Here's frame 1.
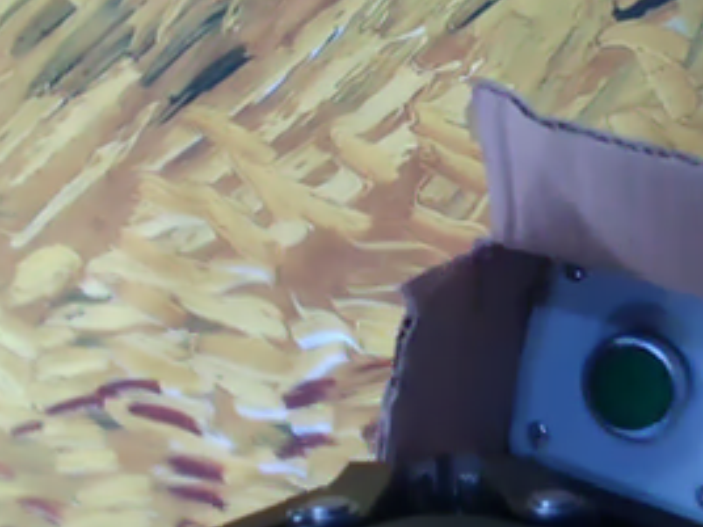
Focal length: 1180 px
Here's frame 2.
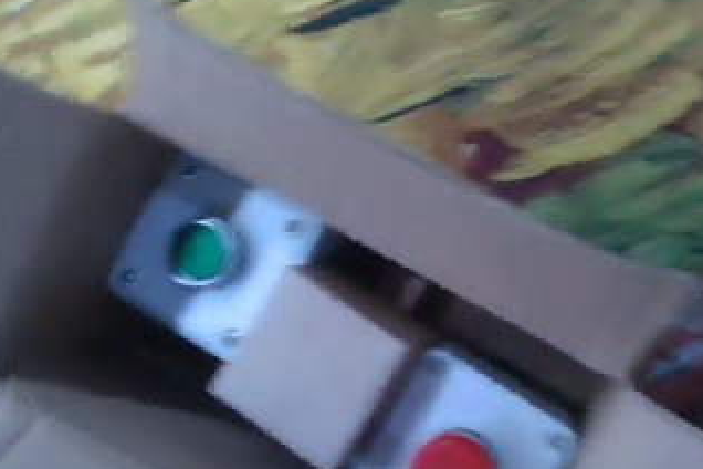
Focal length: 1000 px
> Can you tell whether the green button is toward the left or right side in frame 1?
right
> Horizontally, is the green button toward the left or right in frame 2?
left
